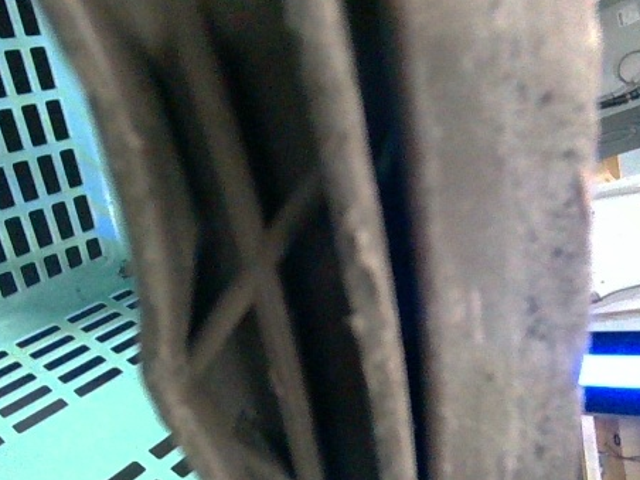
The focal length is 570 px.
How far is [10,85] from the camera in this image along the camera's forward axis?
11.33 inches

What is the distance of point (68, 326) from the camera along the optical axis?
31.9 cm

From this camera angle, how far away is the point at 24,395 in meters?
0.262

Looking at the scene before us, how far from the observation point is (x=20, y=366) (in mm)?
286

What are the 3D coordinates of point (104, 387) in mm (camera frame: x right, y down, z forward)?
(-105, 71, 266)

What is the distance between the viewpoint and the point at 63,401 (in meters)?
0.258

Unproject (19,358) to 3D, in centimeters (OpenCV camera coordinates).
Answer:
(-16.0, 6.3, 29.1)

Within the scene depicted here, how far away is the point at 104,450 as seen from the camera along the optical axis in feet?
0.748

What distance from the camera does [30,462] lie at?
0.732 ft

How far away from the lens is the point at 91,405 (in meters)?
0.253

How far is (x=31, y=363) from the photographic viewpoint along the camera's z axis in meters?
0.286
